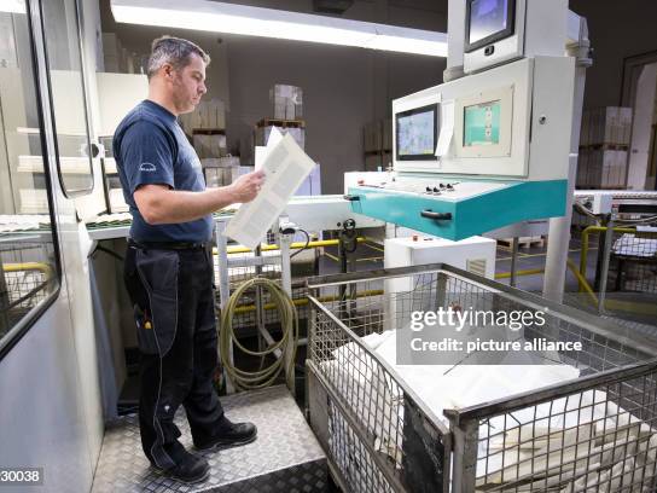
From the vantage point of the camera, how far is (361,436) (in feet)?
4.03

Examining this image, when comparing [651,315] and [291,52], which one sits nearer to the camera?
[651,315]

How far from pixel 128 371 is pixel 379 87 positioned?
765 centimetres

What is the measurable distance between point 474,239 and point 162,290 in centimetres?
195

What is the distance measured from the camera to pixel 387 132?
8.11 metres

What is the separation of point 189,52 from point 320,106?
7.18m

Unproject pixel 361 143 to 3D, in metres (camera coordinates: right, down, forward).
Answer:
(0.71, -2.19, 8.90)

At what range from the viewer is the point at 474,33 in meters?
1.72

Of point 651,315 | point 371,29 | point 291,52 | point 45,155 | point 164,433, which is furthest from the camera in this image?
point 291,52

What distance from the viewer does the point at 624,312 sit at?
4.00 metres

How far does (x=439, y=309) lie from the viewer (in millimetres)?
1908

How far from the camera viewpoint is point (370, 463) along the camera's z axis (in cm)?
125

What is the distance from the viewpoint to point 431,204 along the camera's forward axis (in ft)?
4.99

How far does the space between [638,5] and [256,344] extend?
8704mm

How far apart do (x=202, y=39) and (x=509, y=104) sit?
21.9 feet

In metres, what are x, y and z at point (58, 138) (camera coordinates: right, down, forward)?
(-1.04, -0.42, 1.62)

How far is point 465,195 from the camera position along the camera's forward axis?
1.47 m

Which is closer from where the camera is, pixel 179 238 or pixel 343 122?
pixel 179 238

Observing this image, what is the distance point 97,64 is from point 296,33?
4.97ft

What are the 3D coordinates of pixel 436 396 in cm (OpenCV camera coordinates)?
(36, 50, 141)

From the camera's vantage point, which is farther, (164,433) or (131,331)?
(131,331)

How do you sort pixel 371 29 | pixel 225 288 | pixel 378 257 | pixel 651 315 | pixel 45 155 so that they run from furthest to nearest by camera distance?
pixel 378 257
pixel 651 315
pixel 371 29
pixel 225 288
pixel 45 155

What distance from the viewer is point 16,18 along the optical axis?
1.21 meters
